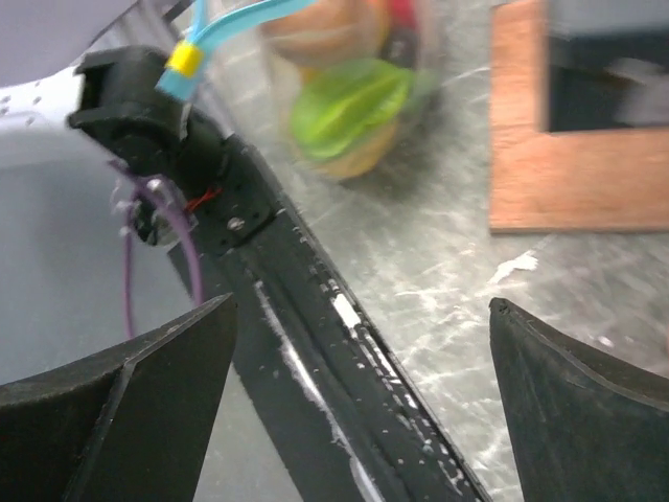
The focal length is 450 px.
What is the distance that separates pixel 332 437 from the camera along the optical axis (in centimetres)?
35.9

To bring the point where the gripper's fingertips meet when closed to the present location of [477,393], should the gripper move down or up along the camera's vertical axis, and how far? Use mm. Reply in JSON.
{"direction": "down", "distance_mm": 89}

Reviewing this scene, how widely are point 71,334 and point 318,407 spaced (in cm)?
29.0

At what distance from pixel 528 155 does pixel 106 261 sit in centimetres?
43.5

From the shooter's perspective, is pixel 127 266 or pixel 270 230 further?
pixel 127 266

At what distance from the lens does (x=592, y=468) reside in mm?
73

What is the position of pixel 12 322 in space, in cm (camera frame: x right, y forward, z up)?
(-35.5, 53.4, -7.9)

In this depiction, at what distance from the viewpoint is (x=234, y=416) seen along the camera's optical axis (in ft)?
1.308

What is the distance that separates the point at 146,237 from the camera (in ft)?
1.589

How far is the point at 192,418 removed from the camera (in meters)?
0.120

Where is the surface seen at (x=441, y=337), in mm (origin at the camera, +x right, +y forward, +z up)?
(85, 354, -68)

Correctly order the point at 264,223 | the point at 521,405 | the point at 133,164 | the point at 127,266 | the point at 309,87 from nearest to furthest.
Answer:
1. the point at 521,405
2. the point at 309,87
3. the point at 133,164
4. the point at 264,223
5. the point at 127,266

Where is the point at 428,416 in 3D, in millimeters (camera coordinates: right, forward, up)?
(72, 342, -127)

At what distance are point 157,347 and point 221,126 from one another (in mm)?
434

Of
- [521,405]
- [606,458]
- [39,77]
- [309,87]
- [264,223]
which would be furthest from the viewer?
[39,77]

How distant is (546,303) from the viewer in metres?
0.330

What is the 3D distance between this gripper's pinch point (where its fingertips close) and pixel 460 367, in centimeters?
22.4

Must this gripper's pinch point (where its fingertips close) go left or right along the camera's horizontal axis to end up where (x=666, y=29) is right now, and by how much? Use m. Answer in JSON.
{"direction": "right", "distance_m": 0.043}

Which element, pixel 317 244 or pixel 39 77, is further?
pixel 39 77

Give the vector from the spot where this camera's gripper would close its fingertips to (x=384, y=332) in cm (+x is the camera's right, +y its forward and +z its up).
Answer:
(3.3, 22.4, -4.9)

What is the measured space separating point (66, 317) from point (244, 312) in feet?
0.717

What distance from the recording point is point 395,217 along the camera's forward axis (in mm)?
397

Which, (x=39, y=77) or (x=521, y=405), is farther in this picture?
(x=39, y=77)

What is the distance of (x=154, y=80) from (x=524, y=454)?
1.194ft

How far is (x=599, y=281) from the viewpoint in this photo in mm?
320

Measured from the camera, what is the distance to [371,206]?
1.341 ft

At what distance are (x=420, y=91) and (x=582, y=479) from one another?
34.0cm
